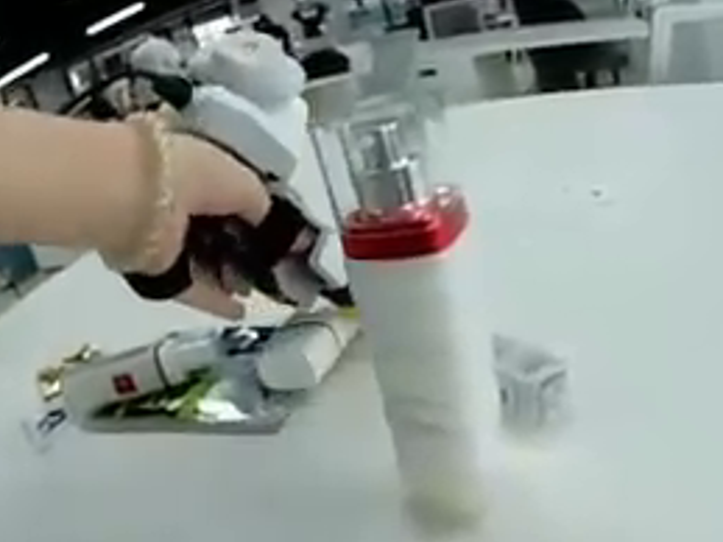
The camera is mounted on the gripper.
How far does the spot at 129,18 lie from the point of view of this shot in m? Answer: 5.104 metres
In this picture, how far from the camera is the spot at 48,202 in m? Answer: 0.207 metres
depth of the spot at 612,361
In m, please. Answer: 0.303 metres
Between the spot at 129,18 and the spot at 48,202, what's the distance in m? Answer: 5.872 metres
